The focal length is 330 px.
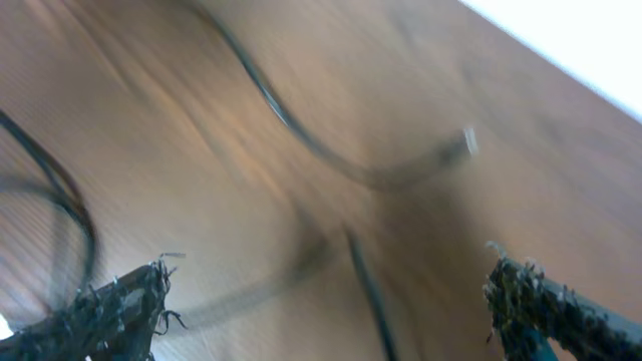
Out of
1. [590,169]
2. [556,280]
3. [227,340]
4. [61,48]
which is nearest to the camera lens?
[227,340]

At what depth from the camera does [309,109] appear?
0.946 feet

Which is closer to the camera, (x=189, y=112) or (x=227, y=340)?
(x=227, y=340)

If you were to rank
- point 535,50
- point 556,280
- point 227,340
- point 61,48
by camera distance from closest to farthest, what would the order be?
point 227,340
point 61,48
point 556,280
point 535,50

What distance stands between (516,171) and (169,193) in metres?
0.313

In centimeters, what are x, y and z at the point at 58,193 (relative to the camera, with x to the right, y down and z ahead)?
(-17.8, 1.0, 22.2)

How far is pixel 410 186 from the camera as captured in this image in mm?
283

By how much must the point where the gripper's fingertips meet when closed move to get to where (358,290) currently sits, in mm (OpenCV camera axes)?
(30, 48, 147)

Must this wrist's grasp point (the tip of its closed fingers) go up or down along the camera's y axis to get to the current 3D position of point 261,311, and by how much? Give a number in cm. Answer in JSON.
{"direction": "down", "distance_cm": 5.6}

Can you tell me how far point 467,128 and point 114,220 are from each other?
12.39 inches

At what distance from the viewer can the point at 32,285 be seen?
0.658 feet

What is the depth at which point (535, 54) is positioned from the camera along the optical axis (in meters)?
0.385

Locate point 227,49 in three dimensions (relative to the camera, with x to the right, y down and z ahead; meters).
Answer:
(-0.082, -0.117, 0.292)

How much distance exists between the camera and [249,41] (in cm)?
30.0

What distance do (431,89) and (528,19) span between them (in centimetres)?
16.6

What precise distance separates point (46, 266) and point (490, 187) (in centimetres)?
35.0

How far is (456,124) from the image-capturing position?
1.047 ft

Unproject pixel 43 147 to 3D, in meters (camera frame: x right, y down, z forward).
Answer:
(-0.196, -0.022, 0.230)

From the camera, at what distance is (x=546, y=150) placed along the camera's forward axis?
33.4 centimetres

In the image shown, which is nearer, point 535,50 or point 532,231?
point 532,231

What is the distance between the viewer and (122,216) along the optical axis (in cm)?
22.5

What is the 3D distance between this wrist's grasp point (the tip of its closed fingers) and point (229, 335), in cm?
14.9

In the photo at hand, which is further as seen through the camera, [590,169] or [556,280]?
[590,169]

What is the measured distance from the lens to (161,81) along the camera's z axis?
26.7 cm

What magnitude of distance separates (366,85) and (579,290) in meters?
0.264

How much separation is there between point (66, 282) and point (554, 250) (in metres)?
0.384

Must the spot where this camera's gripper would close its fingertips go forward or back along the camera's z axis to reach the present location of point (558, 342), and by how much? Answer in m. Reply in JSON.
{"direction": "back", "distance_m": 0.027}
